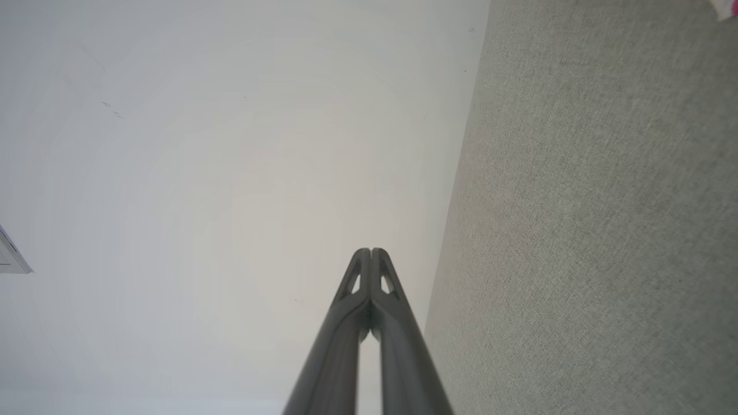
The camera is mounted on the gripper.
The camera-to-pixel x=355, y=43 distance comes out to 50.6 cm.
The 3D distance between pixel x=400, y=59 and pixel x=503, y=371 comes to 52.4 cm.
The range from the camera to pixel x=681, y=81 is 10.8 cm.
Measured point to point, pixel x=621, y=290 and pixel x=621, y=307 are 0.8 cm apart.
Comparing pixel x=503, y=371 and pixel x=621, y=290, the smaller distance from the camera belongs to pixel x=621, y=290.
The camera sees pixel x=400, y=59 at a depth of 52.2 cm.
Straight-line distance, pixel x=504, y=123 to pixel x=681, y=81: 13.9 cm.
